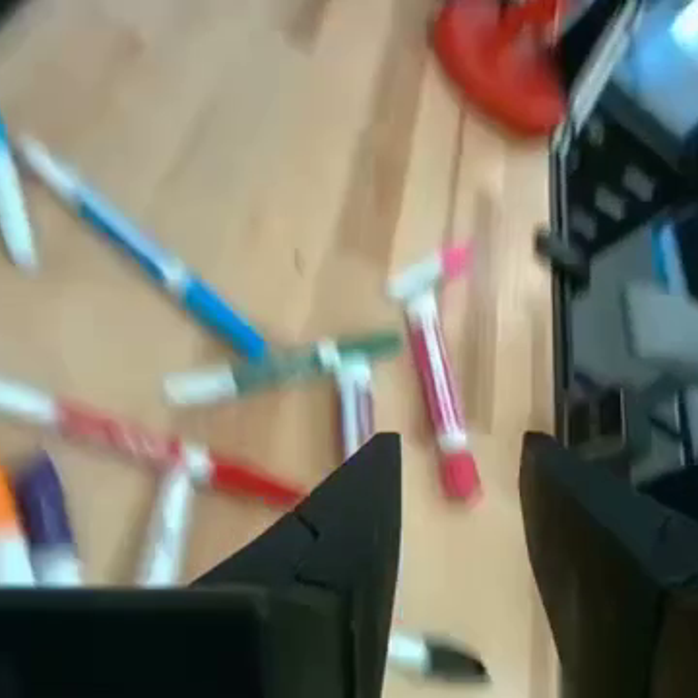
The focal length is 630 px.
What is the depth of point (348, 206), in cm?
38.5
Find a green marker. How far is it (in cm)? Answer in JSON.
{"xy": [216, 384], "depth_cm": 27.8}
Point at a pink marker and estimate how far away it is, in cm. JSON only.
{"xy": [444, 264], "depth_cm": 40.2}
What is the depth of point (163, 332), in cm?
27.9
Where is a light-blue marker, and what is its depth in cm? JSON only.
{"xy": [159, 262], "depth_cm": 28.4}
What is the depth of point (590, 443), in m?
0.383
